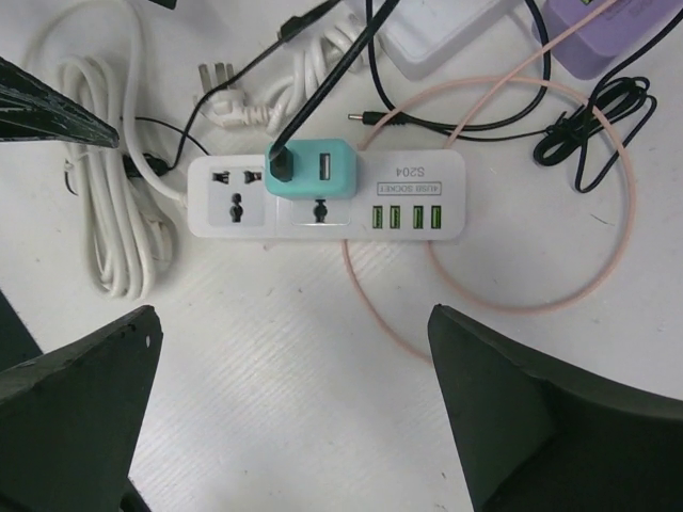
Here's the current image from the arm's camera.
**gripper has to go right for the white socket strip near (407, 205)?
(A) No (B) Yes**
(B) Yes

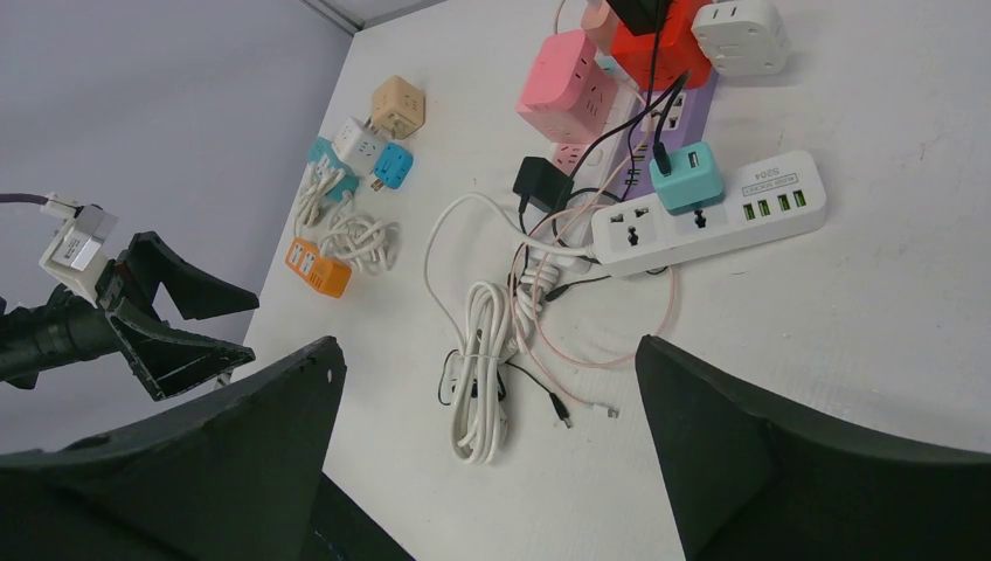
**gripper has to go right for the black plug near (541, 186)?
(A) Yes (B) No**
(A) Yes

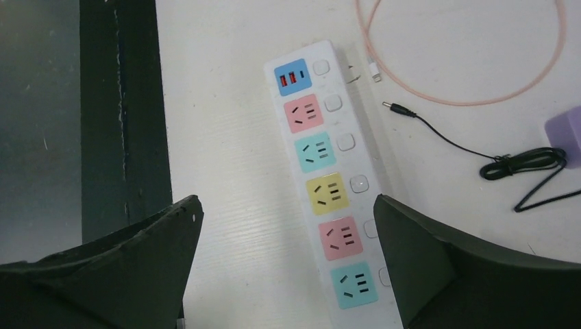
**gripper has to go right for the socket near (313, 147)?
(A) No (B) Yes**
(B) Yes

